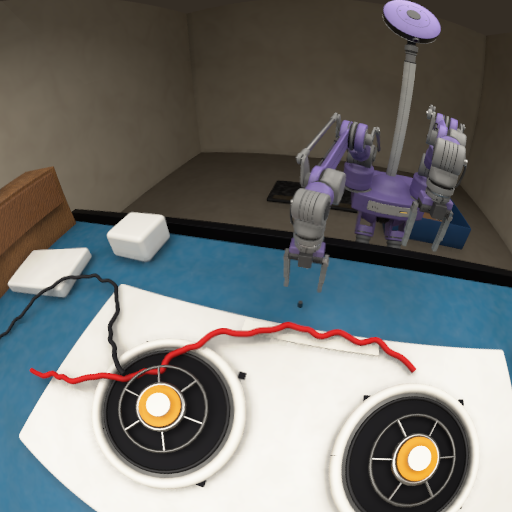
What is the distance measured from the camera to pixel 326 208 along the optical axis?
492mm

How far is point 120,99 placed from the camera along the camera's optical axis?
2.307 metres

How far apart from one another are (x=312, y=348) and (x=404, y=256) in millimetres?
606

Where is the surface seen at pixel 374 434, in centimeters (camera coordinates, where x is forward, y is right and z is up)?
(39.8, 24.8, -37.4)

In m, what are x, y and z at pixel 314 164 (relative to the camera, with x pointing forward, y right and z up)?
(3.682, 0.905, 1.416)

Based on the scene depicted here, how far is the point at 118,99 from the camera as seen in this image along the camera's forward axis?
7.473 ft

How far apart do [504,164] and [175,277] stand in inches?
153.23

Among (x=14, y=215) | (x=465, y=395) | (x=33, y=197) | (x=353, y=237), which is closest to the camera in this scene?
(x=465, y=395)

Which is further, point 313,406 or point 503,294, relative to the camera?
point 503,294

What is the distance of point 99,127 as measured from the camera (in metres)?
2.161

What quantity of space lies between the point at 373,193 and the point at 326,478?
111.8cm

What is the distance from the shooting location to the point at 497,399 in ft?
1.229

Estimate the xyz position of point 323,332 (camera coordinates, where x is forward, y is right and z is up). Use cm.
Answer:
(62.5, 17.6, -19.9)

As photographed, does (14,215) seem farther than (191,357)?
Yes

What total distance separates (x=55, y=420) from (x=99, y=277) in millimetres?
512

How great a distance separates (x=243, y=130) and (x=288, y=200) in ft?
6.911

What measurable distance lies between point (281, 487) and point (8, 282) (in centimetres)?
128.9

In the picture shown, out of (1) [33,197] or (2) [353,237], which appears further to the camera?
(2) [353,237]

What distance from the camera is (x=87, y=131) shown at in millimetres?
2023

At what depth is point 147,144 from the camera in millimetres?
3013

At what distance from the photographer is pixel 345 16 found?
2302mm

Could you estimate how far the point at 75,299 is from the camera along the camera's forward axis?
0.770 metres

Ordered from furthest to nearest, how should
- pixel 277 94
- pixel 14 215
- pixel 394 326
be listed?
1. pixel 277 94
2. pixel 14 215
3. pixel 394 326
